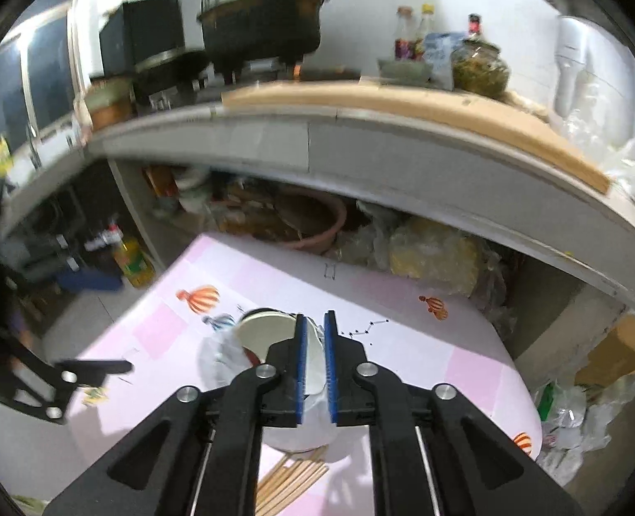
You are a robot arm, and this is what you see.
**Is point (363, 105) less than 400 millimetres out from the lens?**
yes

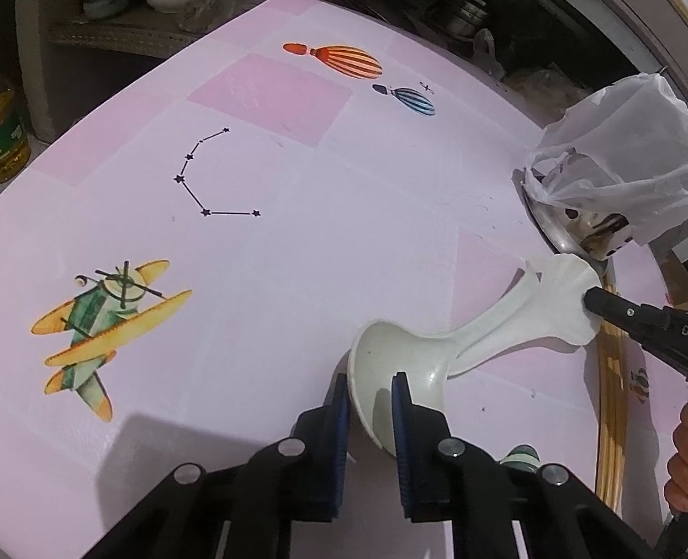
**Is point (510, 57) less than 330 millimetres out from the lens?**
no

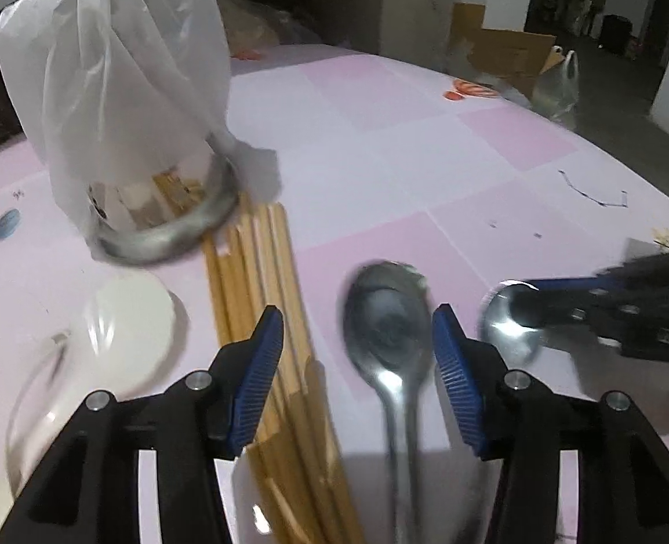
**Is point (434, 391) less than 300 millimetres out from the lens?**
yes

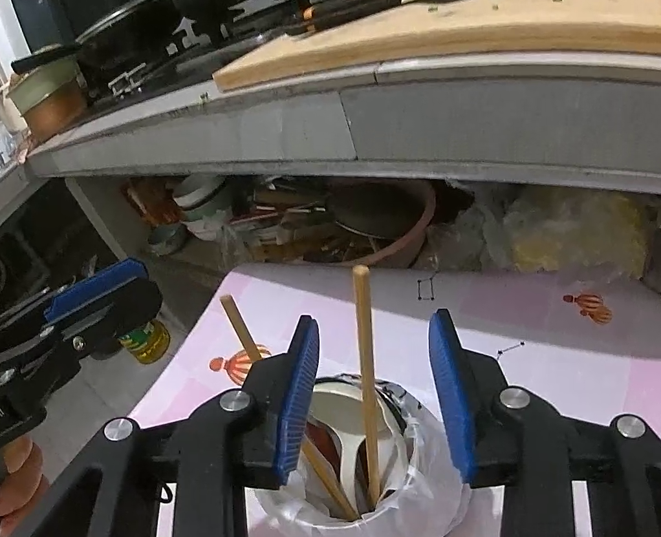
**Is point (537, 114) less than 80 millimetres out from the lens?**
no

